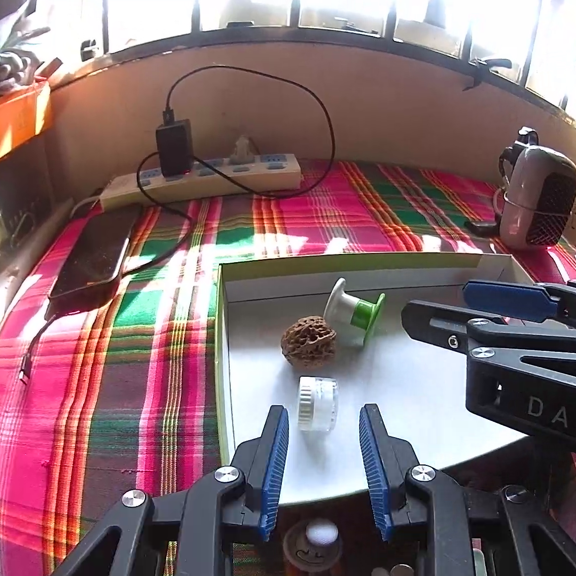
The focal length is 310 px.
Question: Do you know how wide the walnut seen at [307, 343] is, in cm? Format: JSON
Answer: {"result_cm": 3.0}

Question: Depth to the plaid cloth seen at [115, 411], please. Use cm. Format: JSON
Answer: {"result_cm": 15.2}

Question: Taking depth into account, what's the distance between the plaid cloth seen at [115, 411] and the walnut seen at [307, 343], in cm? Format: JSON
Answer: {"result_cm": 12.3}

Question: What is the distance between the camera and the walnut seen at [307, 343], in cm? Format: JSON
Answer: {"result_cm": 16.6}

